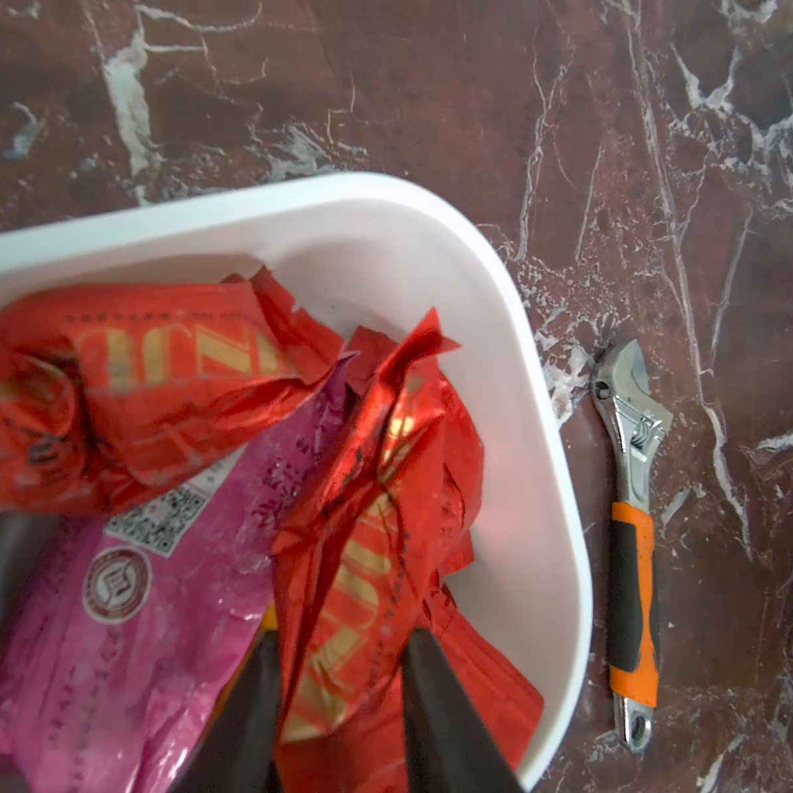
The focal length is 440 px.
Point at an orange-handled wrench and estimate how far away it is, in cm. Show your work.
Position in the image: (638, 419)
Endpoints: (629, 343), (650, 737)
Size in pixels = sqrt((650 - 629)**2 + (737 - 343)**2) = 395 px
Actual size ~ 20.0 cm
Distance from the camera = focal length * actual size / size in pixels = 440 * 20.0 / 395 = 22.3 cm
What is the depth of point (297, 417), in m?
0.110
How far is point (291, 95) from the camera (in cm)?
16.8
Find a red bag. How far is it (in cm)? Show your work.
Position in the image: (104, 386)
Endpoints: (61, 288), (80, 515)
Size in pixels = sqrt((80 - 61)**2 + (515 - 288)**2) = 228 px
Actual size ~ 4.2 cm
Distance from the camera = focal length * actual size / size in pixels = 440 * 4.2 / 228 = 8.1 cm
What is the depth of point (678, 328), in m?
0.277
